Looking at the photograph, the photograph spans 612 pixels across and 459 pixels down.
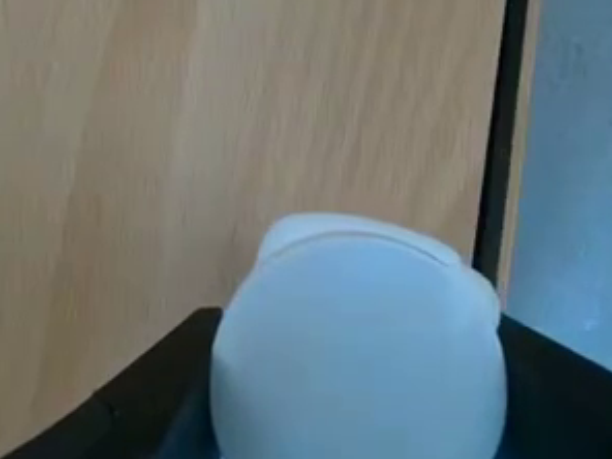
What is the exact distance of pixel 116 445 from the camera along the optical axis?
0.062 metres

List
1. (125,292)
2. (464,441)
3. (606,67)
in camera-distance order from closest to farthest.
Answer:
(464,441)
(125,292)
(606,67)

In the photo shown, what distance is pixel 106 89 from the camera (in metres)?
0.160

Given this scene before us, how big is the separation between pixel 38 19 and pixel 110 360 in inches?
3.30

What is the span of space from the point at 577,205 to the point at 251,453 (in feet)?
2.743

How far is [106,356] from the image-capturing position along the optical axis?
0.158 m

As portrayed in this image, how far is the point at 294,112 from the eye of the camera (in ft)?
0.570

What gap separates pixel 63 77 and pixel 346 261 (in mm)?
105

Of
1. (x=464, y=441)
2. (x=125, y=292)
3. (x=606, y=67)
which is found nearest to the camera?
(x=464, y=441)

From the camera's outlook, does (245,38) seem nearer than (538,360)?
No

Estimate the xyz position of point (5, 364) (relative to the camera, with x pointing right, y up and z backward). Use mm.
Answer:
(-71, -32, -152)

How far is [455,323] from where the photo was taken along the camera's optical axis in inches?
3.32

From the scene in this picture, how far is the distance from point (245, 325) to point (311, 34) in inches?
4.40

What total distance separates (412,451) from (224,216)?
9.6cm

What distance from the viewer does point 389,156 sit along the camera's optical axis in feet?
0.594

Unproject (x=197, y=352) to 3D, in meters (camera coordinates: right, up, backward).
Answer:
(-0.014, -0.016, -0.086)

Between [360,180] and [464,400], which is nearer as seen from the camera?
[464,400]

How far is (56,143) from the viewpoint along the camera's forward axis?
157mm

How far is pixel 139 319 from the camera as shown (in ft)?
0.528

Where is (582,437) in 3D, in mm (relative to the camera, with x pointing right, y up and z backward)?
(28, -21, -69)

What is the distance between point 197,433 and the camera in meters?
0.082

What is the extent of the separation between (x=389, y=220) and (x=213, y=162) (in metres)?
0.049

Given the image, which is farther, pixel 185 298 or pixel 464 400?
pixel 185 298
